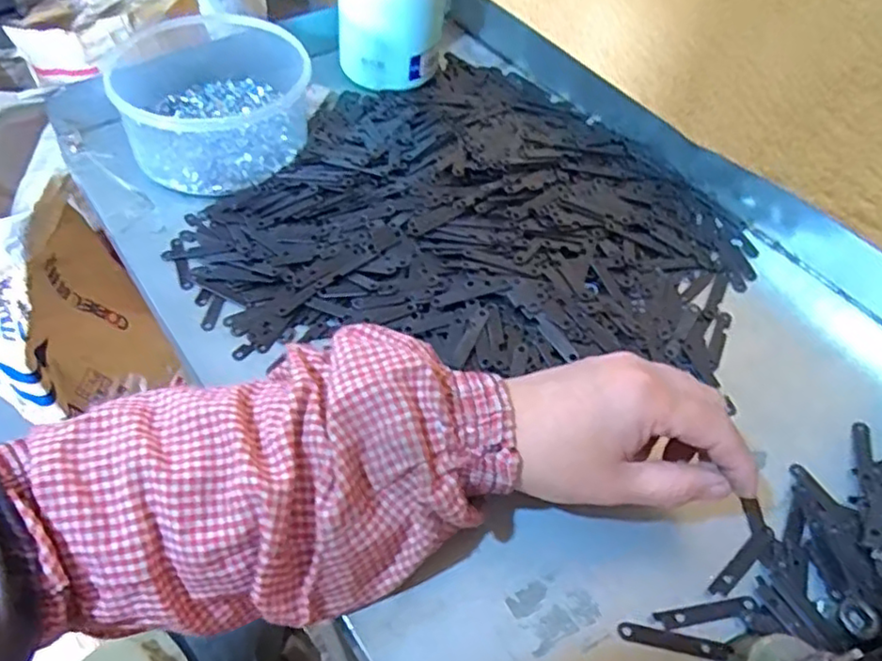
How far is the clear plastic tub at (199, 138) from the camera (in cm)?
52.4
